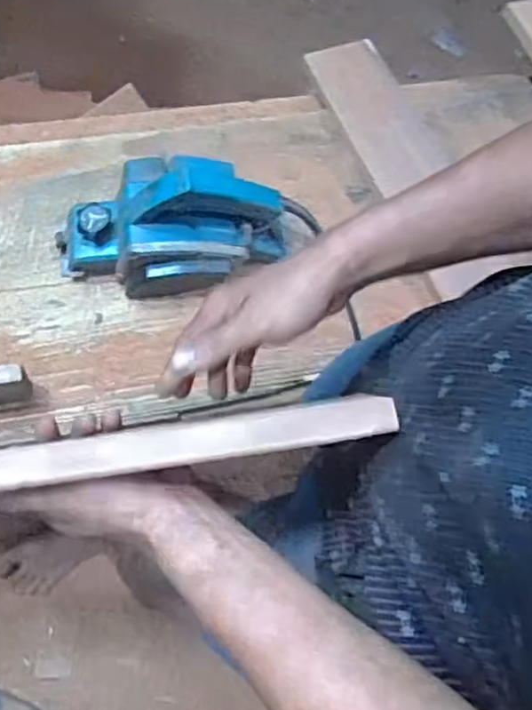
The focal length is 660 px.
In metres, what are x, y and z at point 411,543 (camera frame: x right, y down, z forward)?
(0.081, 0.104, 0.435)

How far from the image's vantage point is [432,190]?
1.516 feet

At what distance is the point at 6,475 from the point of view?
412mm

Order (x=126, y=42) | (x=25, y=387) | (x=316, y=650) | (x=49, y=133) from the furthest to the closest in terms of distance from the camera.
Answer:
(x=126, y=42)
(x=49, y=133)
(x=25, y=387)
(x=316, y=650)

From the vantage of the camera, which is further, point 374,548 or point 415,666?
point 374,548

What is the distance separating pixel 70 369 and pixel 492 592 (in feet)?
1.699

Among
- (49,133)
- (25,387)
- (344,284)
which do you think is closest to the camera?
(344,284)

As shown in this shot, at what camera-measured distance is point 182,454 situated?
422 mm

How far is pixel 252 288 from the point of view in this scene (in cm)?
45.7

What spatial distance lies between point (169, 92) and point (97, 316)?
144.9cm

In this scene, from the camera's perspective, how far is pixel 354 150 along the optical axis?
0.888 metres

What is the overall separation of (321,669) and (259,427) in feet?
0.425

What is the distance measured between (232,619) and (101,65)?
5.868 ft

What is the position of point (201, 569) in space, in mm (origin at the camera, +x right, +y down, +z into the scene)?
(-43, 126, 438)

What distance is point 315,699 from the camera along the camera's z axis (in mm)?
406

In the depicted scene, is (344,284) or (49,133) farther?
(49,133)

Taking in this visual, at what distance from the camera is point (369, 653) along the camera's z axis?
1.383ft

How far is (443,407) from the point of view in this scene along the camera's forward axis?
1.358 ft

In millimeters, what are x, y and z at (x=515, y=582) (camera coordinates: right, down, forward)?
(107, 95, 339)

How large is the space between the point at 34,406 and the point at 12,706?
71.8 centimetres

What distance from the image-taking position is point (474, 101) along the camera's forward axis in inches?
38.10

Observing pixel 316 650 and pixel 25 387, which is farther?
pixel 25 387

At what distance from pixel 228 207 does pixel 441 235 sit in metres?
0.331
